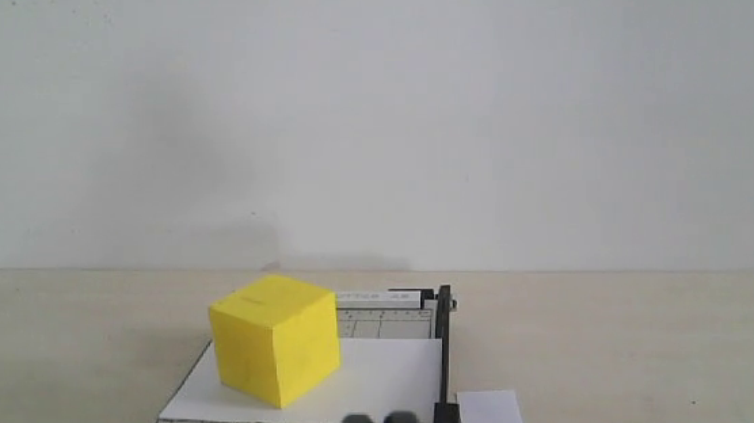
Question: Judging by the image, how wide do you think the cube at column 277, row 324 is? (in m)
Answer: 0.083 metres

